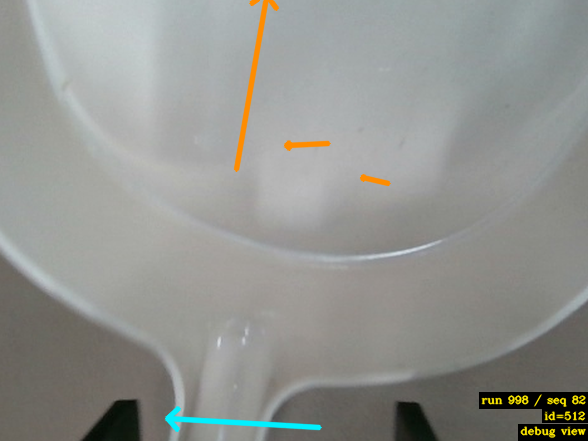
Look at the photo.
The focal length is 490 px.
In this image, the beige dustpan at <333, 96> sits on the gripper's right.
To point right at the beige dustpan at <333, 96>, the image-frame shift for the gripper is up.
